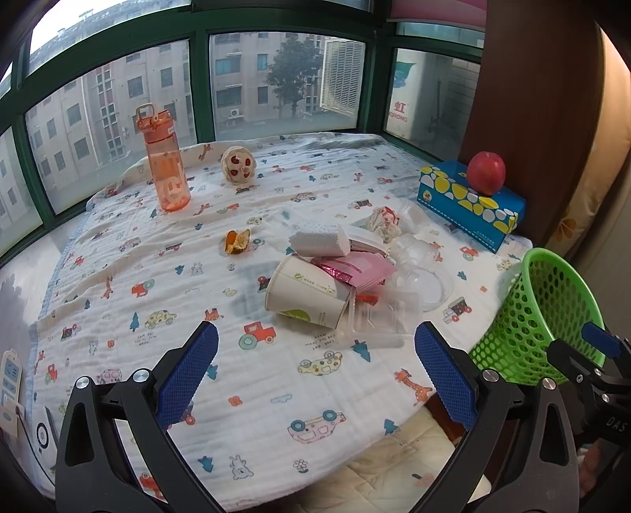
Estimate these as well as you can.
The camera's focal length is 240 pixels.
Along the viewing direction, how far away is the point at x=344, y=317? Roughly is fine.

Looks like 0.29 metres.

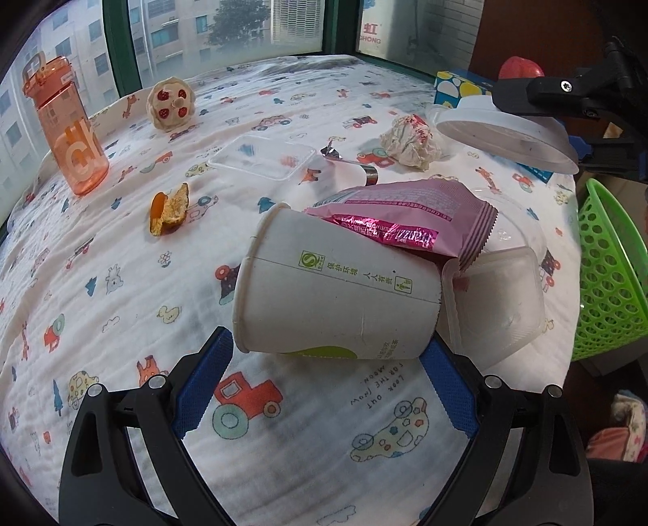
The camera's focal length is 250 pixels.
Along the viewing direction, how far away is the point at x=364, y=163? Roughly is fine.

Looks like 0.24 metres.

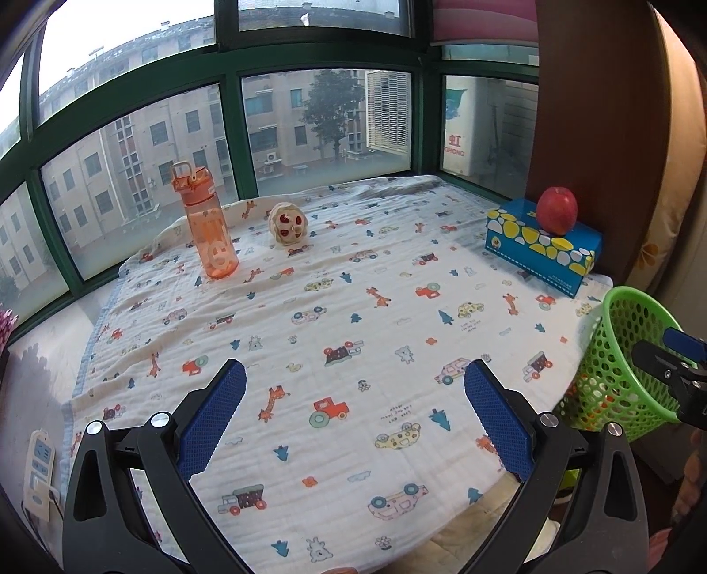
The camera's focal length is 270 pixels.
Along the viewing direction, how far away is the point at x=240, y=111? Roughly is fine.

Looks like 0.53 metres.

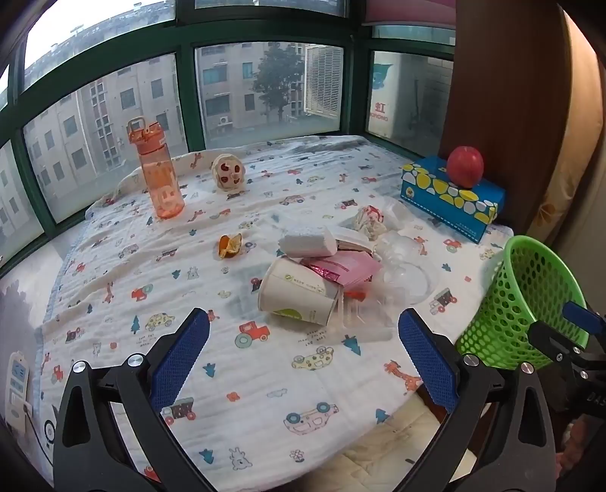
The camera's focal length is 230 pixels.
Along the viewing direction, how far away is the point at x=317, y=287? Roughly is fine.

Looks like 0.26 metres.

